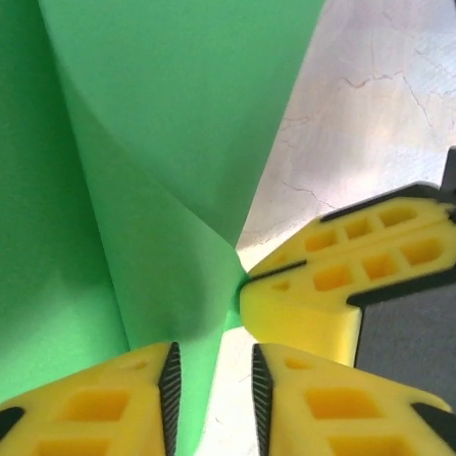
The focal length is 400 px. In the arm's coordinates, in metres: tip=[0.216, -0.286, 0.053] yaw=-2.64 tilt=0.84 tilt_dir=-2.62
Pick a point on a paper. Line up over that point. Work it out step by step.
Paper: at (146, 120)
Spot straight below the gripper: (147, 318)
Error right in the picture ≈ 0.014 m
Error up in the picture ≈ 0.048 m
Picture right, in the arm's axes = (cos(yaw), sin(yaw)) = (cos(-2.64), sin(-2.64)) = (-0.877, -0.481)
Picture up, in the arm's axes = (-sin(yaw), cos(yaw)) = (0.481, -0.877)
Move = error right × picture right + error up × picture up = 0.014 × (-0.877, -0.481) + 0.048 × (0.481, -0.877) = (0.011, -0.049) m
Target = tip + move = (0.216, -0.286) + (0.011, -0.049) = (0.227, -0.335) m
Length of the move = √(0.011² + (-0.049)²) = 0.050 m
Lined up to begin with (within 0.02 m)? 0.050 ≥ 0.02, so no
